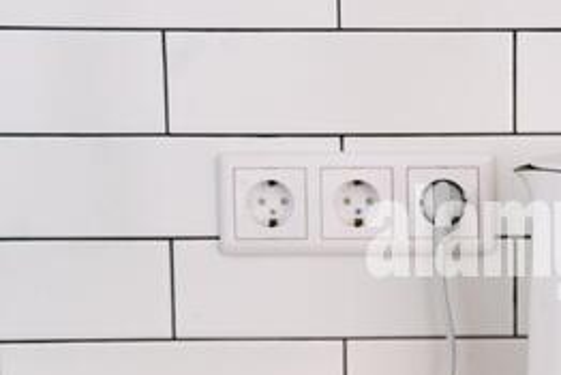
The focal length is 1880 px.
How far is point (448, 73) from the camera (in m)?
1.471
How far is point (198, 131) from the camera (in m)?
1.477
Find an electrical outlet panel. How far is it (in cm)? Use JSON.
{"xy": [350, 202], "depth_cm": 148.0}
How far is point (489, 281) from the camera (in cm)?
149.4
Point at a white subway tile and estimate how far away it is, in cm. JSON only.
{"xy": [339, 80], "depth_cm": 147.3}
